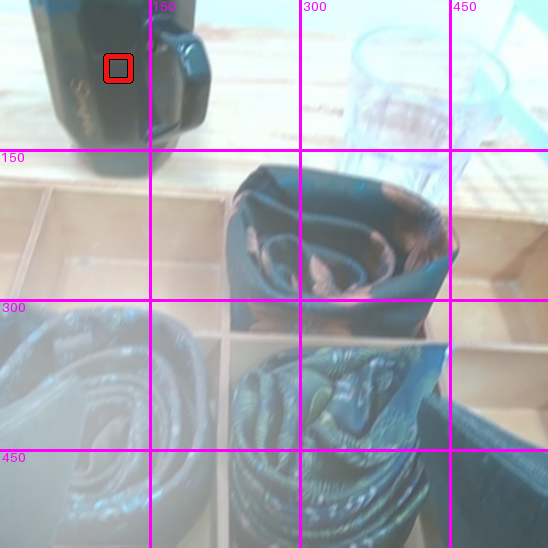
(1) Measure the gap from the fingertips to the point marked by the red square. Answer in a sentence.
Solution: The gap is 0.209 m.
